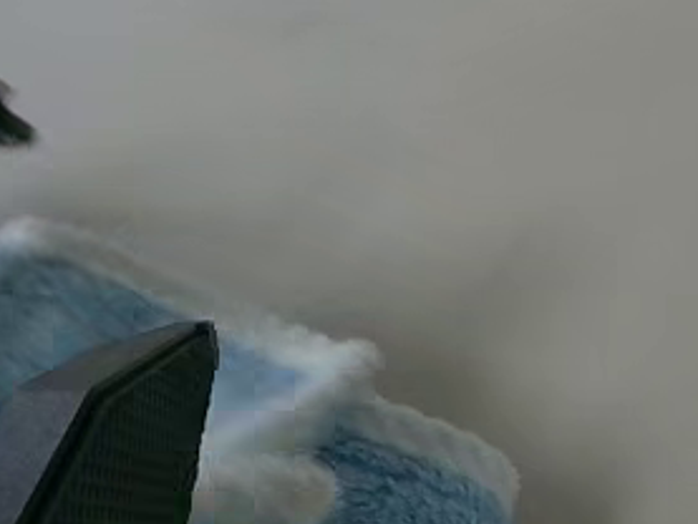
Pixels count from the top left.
### What's the spatial distance between the spot at column 192, row 341 and the spot at column 268, row 374?
A) 0.112 meters
B) 0.182 meters
A) 0.112 meters

### Depth to the spot at column 79, row 462, please.
A) 0.038 meters
B) 0.133 meters
C) 0.071 meters
D) 0.021 meters
C) 0.071 meters

### Is the spot at column 192, row 341 or the spot at column 505, row 394 the nearer one?
A) the spot at column 505, row 394
B) the spot at column 192, row 341
B) the spot at column 192, row 341

